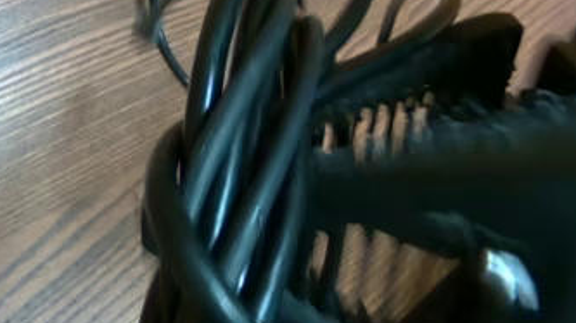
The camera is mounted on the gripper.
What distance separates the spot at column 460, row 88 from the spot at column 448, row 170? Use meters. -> 0.071 meters
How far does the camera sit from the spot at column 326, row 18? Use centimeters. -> 40.8 centimeters
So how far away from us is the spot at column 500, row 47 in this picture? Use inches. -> 5.9 inches
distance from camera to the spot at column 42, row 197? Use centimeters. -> 27.8 centimeters
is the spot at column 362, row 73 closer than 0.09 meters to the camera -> no
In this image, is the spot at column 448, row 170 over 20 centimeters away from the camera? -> no
